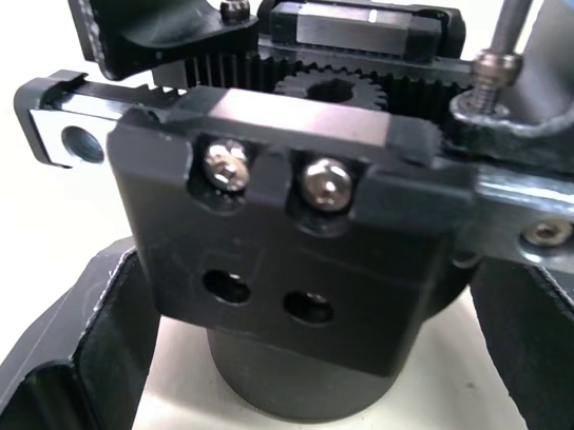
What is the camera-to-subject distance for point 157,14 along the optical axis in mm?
61

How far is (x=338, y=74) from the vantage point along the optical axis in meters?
0.065

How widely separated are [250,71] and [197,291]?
0.123 feet

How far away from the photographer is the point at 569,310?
0.209 ft

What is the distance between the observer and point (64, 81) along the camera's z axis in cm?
6.1

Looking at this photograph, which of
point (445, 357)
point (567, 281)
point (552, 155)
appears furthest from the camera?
point (445, 357)

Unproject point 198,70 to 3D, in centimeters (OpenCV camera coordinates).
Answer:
(-1.5, -2.5, 7.0)

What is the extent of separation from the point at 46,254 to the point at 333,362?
9.5cm

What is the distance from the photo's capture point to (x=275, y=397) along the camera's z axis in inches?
3.21

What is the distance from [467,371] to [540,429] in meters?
0.026

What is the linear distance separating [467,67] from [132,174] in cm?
5.4

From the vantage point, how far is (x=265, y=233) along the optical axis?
0.152 ft

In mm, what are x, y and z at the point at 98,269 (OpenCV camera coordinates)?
(-32, 9, 71)

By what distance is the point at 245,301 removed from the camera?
5.2cm

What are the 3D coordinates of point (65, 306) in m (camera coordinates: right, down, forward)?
(-0.034, 0.014, 0.064)

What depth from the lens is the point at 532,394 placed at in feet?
0.232

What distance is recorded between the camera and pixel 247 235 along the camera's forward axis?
0.047m

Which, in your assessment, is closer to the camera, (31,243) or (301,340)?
(301,340)

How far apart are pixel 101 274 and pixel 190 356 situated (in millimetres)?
37

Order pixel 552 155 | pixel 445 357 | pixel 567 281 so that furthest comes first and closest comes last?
1. pixel 445 357
2. pixel 567 281
3. pixel 552 155

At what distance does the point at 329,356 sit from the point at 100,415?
37mm

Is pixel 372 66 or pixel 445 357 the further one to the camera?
pixel 445 357

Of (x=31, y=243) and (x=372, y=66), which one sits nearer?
(x=372, y=66)
